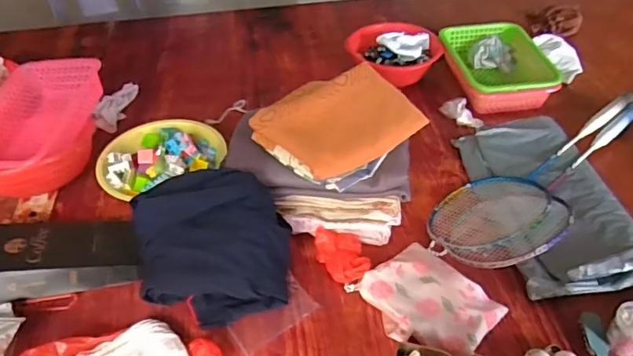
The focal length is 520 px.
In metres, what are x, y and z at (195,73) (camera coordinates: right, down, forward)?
(-0.333, -0.289, 1.431)

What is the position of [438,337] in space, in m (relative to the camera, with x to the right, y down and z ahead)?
(0.187, 0.245, 0.796)

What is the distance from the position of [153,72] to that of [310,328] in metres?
0.90

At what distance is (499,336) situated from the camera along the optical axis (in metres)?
0.82

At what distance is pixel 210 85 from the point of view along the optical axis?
1355mm

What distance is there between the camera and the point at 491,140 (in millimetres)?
1126

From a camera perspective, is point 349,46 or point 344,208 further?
point 349,46

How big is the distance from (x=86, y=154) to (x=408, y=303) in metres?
0.72

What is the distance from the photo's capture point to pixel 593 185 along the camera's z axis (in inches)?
38.44

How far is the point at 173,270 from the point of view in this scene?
2.635 ft

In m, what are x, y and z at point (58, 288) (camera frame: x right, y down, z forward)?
(-0.442, 0.189, 0.890)

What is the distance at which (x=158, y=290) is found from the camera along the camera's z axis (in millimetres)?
795

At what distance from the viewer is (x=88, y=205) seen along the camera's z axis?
3.498 ft

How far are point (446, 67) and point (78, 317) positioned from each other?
102.9cm

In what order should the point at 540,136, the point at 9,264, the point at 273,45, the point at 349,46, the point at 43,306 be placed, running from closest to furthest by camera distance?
the point at 43,306, the point at 9,264, the point at 540,136, the point at 349,46, the point at 273,45

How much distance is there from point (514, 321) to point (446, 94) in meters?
0.64

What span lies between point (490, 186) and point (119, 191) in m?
0.72

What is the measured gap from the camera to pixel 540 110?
1.27m

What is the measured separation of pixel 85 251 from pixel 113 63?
676mm

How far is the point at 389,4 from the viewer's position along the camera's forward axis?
1.71 meters

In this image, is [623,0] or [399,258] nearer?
[399,258]

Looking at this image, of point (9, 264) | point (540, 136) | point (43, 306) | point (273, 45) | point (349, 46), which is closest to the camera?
point (43, 306)

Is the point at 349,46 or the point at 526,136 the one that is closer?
the point at 526,136
